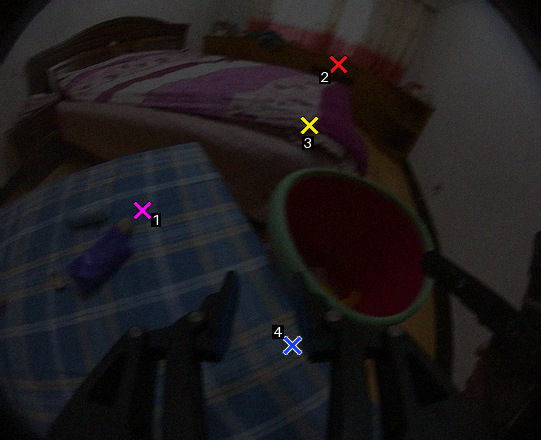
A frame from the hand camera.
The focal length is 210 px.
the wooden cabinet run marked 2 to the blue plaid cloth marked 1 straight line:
289.7 centimeters.
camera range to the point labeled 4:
16.5 centimeters.
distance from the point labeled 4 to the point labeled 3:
57.6 centimeters.
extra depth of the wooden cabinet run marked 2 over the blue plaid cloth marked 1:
176.4 centimeters.
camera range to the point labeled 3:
56.3 centimeters.
